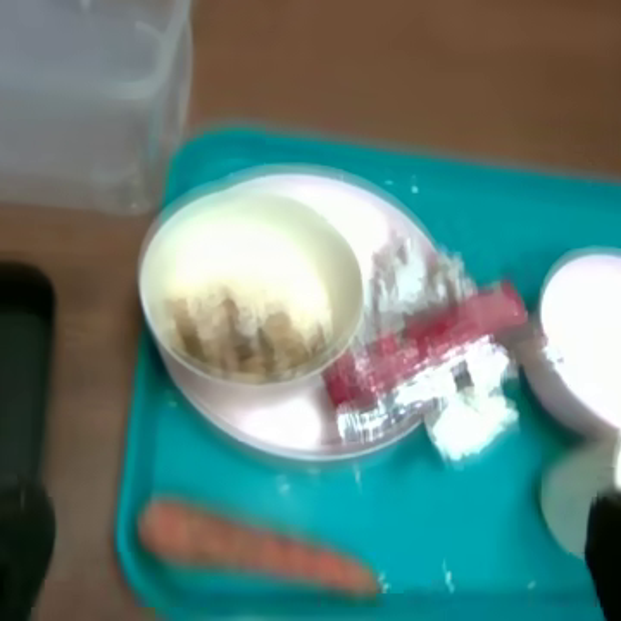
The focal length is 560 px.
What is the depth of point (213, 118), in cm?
40.2
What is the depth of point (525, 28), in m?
0.528
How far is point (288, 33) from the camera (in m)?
0.456
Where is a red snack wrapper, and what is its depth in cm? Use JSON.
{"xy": [368, 371], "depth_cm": 29.4}
